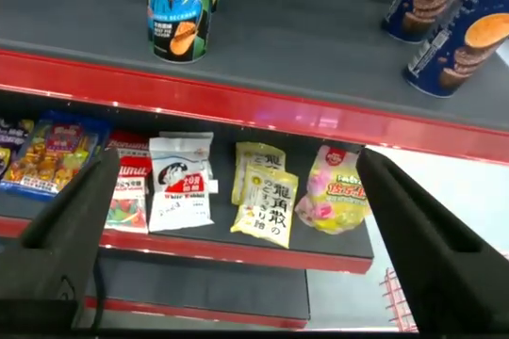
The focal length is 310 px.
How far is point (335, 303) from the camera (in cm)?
106.6
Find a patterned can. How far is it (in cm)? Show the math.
Position in the image: (476, 27)
Opposite edges: (443, 22), (483, 61)
Size in the image = √((483 - 443)² + (61 - 22)²) = 56 px
True size ≈ 6.1 cm
Depth = focal length × true size / size in the image = 310 × 6.1 / 56 = 33.8 cm
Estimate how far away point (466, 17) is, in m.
0.32
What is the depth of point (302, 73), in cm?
36.2
